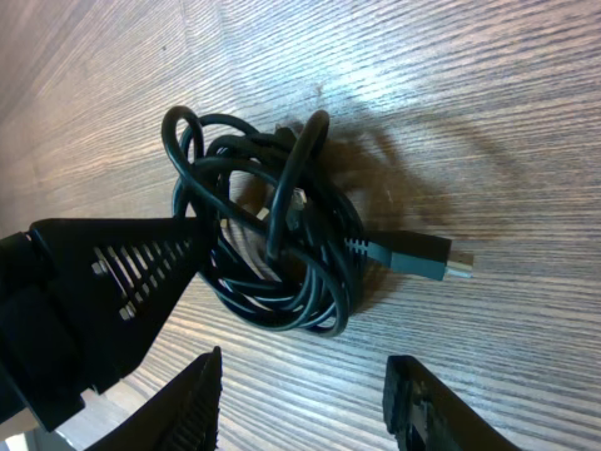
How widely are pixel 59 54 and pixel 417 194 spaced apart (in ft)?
1.327

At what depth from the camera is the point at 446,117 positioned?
6.49 inches

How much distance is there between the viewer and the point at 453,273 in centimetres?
17.1

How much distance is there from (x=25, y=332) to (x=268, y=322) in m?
0.109

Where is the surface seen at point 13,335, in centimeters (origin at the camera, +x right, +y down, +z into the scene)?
(-9.6, 3.7, 13.7)

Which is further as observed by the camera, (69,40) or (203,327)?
(69,40)

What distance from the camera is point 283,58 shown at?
0.216m

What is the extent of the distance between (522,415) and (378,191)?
113 millimetres

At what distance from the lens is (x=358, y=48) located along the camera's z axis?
7.30 inches

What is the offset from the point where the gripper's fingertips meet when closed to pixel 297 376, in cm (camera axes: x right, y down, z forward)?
(-0.4, 6.1, 16.2)

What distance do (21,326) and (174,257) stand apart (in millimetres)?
65

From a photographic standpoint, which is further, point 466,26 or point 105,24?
point 105,24

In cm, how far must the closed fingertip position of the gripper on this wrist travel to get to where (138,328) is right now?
9.8

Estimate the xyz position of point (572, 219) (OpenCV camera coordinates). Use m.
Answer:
(0.097, -0.002, 0.141)

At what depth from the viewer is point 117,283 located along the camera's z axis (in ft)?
0.544

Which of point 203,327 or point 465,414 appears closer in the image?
point 465,414

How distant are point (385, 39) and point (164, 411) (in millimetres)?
168

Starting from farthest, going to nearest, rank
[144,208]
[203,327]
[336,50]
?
[144,208]
[203,327]
[336,50]

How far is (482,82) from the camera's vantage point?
0.502 feet

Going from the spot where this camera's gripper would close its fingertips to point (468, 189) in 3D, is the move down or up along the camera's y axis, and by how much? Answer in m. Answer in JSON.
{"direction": "up", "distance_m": 0.049}

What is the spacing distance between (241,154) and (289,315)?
8.3cm

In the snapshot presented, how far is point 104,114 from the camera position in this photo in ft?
1.200

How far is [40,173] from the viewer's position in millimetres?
511

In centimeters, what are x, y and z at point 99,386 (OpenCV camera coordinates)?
(-7.4, 6.0, 15.1)

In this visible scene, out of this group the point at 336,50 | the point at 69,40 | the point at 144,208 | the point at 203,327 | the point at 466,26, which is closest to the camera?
the point at 466,26

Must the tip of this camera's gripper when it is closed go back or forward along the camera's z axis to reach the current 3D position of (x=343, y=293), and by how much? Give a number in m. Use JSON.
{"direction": "forward", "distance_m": 0.085}

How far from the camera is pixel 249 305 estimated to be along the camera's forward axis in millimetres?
223
